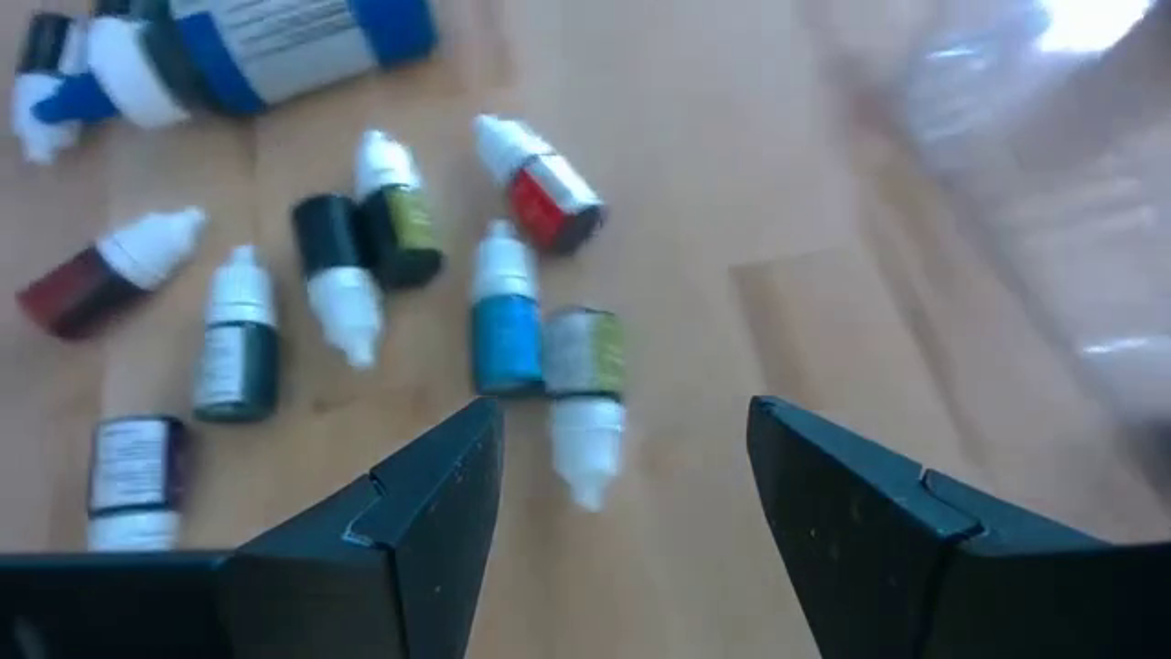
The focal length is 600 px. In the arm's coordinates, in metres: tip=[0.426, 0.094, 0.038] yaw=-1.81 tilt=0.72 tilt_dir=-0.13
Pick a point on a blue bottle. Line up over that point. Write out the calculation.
Blue bottle: pixel (505, 308)
Spot straight below the gripper: (641, 467)
Error right in the image: about -0.034 m
Error up in the image: about 0.037 m
Image right, in the arm's axes = (cos(yaw), sin(yaw)) = (cos(-1.81), sin(-1.81)) = (-0.237, -0.972)
Image up, in the arm's axes = (-sin(yaw), cos(yaw)) = (0.972, -0.237)
Move = error right * image right + error up * image up = -0.034 * (-0.237, -0.972) + 0.037 * (0.972, -0.237) = (0.044, 0.024) m
Goal = tip + move = (0.426, 0.094) + (0.044, 0.024) = (0.470, 0.118) m
Length of the move = sqrt(0.044^2 + 0.024^2) = 0.050 m
Lined up before the move (within 0.02 m)? 0.050 >= 0.02, so no
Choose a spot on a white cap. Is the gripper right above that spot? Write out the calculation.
White cap: pixel (149, 248)
Spot straight below the gripper: (641, 467)
Error right in the image: about -0.135 m
Error up in the image: about 0.058 m
Image right, in the arm's axes = (cos(yaw), sin(yaw)) = (cos(-1.81), sin(-1.81)) = (-0.237, -0.972)
Image up, in the arm's axes = (-sin(yaw), cos(yaw)) = (0.972, -0.237)
Move = error right * image right + error up * image up = -0.135 * (-0.237, -0.972) + 0.058 * (0.972, -0.237) = (0.088, 0.117) m
Goal = tip + move = (0.426, 0.094) + (0.088, 0.117) = (0.514, 0.211) m
Length of the move = sqrt(0.088^2 + 0.117^2) = 0.146 m
Lined up (within 0.02 m)? 0.146 >= 0.02, so no
